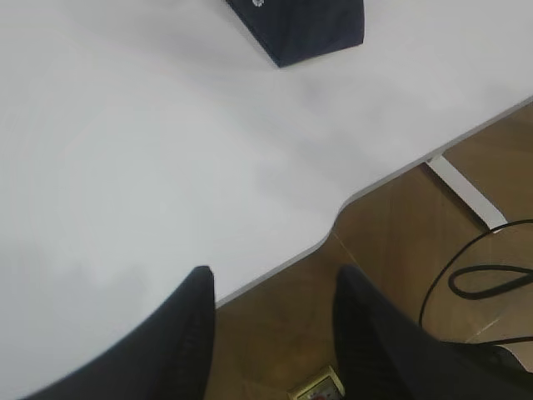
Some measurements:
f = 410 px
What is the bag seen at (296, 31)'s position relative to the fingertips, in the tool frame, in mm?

Right: 31mm / up: 73mm / forward: 422mm

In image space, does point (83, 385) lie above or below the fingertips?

Below

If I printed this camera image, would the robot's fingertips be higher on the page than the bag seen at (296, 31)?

No

